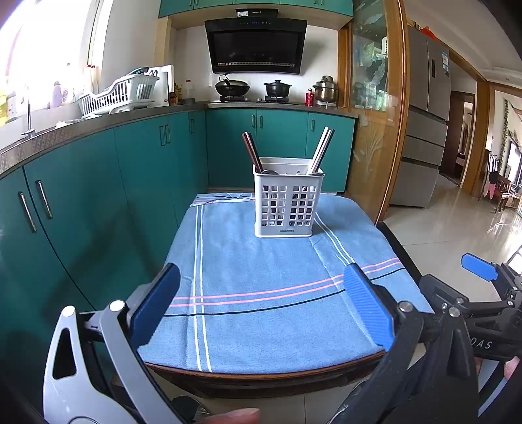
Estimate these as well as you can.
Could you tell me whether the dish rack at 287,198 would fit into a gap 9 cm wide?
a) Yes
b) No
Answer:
b)
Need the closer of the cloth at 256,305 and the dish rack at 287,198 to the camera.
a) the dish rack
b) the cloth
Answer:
b)
